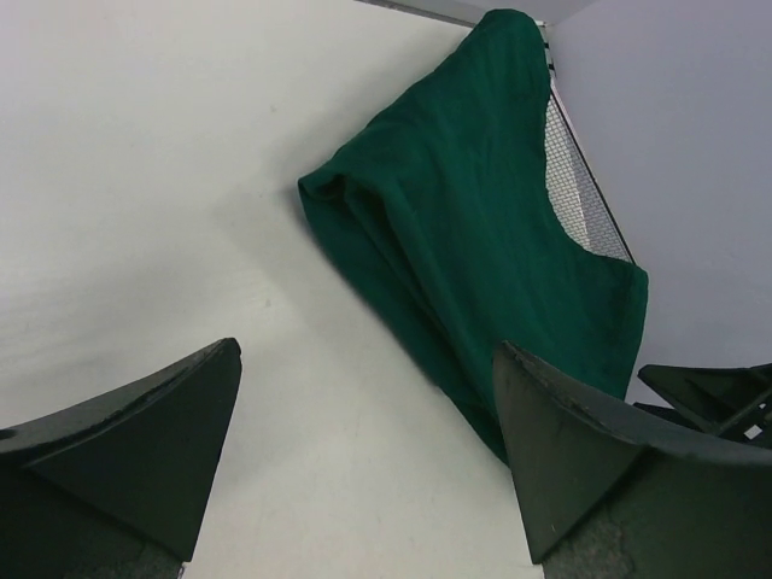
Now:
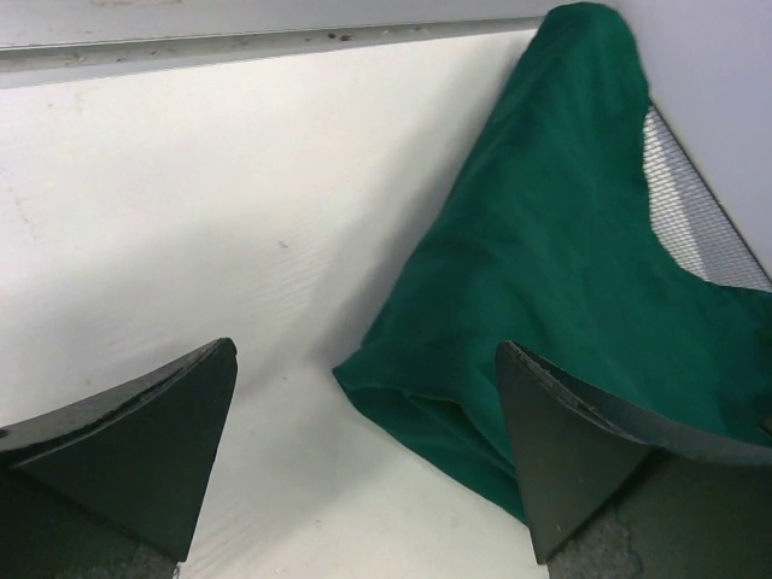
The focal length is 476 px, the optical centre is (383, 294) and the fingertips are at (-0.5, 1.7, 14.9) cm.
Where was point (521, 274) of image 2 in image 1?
[433, 142]
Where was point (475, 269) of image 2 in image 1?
[402, 128]
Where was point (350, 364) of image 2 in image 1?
[315, 171]
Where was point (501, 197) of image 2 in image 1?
[427, 98]
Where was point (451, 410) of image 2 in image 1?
[379, 213]
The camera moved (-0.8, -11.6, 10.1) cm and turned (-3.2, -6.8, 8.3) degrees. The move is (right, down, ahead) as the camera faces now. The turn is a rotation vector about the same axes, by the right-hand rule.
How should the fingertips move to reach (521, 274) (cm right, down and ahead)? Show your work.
Match in image 1: (433, 142)
Lens distortion: small
Corrected for the turn = (433, 142) rotated by (3.2, 6.8, -8.3) degrees = (467, 99)
Shift in y = 99 - 274 = -175 px
Pixels from centre = 99 - 294 = -195 px
Depth = (focal length * move down - pixels from centre * move ahead) / shift = (476 * (-11.6) - (-195) * 10.1) / (-175) = (-5521.6 - (-1969.5)) / (-175) = -3552.1 / (-175) = 20.3 cm
Right of the camera = (x - centre x) * depth / focal length = (521 - 383) * 20.3 / 476 = 5.9 cm
Down from the camera = (y - centre y) * depth / focal length = (274 - 294) * 20.3 / 476 = -0.9 cm
Offset = (right, down, depth) - fingertips = (5.9, -0.9, 20.3) - (-0.5, 1.7, 14.9) = (6.4, -2.6, 5.4) cm
Would closing now pinch that exact spot? no
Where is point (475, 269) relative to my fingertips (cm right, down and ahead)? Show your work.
Match in image 1: (402, 128)
Lens distortion: small
Corrected for the turn = (402, 128) rotated by (3.2, 6.8, -8.3) degrees = (433, 91)
Shift in y = 91 - 269 = -178 px
Pixels from centre = 91 - 294 = -203 px
Depth = (focal length * move down - pixels from centre * move ahead) / shift = (476 * (-11.6) - (-203) * 10.1) / (-178) = (-5521.6 - (-2050.3)) / (-178) = -3471.3 / (-178) = 19.5 cm
Right of the camera = (x - centre x) * depth / focal length = (475 - 383) * 19.5 / 476 = 3.8 cm
Down from the camera = (y - centre y) * depth / focal length = (269 - 294) * 19.5 / 476 = -1.0 cm
Offset = (right, down, depth) - fingertips = (3.8, -1.0, 19.5) - (-0.5, 1.7, 14.9) = (4.3, -2.7, 4.6) cm
Would closing now pinch that exact spot? no
